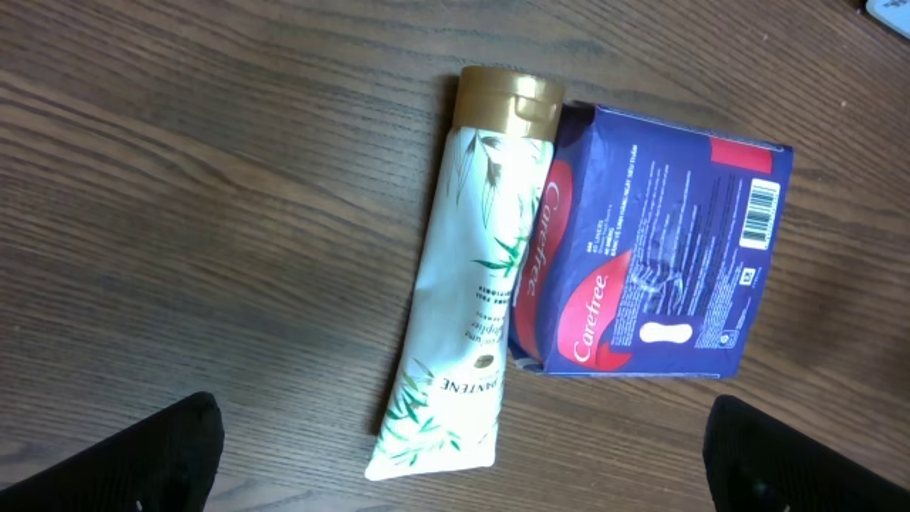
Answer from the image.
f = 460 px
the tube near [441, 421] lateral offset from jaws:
Left 0.7 cm
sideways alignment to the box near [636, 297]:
Right 8.2 cm
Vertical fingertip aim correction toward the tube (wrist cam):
Down
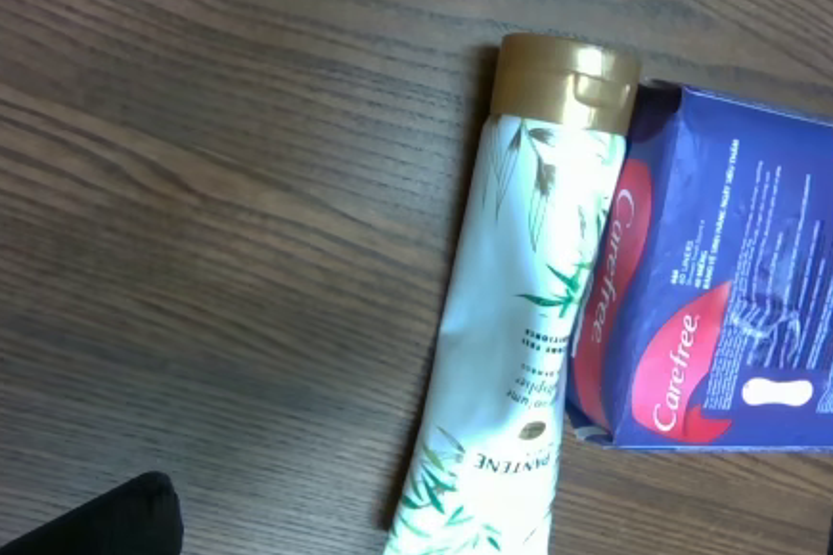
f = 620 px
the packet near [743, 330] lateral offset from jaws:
Right 8.4 cm
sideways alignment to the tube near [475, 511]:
Left 0.7 cm
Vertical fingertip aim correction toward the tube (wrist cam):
Down
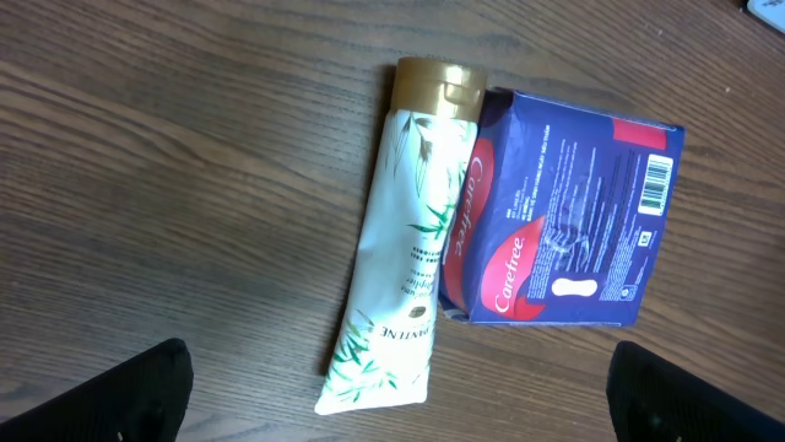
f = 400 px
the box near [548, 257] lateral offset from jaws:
Right 8.2 cm
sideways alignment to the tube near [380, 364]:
Left 0.7 cm
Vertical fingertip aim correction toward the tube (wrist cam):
Down
